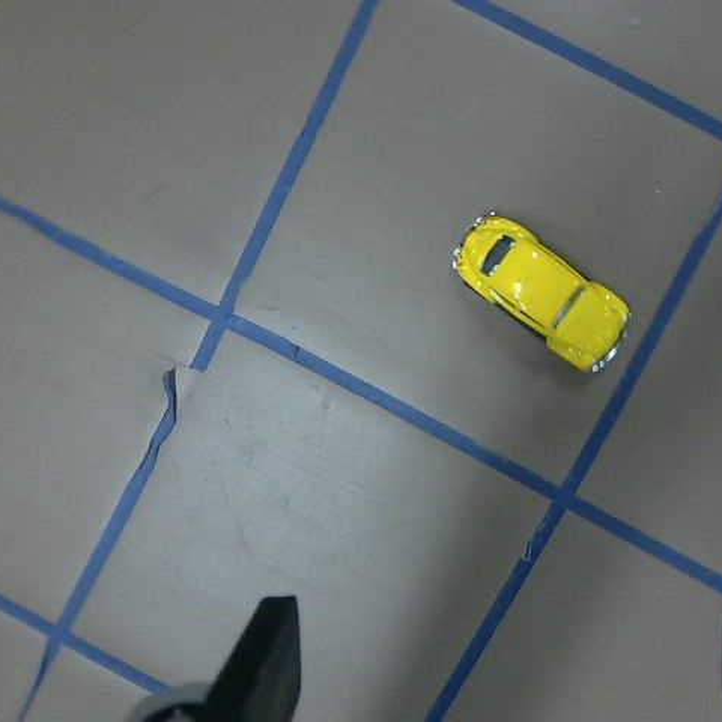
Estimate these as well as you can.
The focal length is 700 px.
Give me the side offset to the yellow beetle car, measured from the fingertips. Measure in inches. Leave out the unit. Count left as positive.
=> -2.4
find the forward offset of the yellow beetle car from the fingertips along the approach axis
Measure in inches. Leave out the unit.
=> 9.8
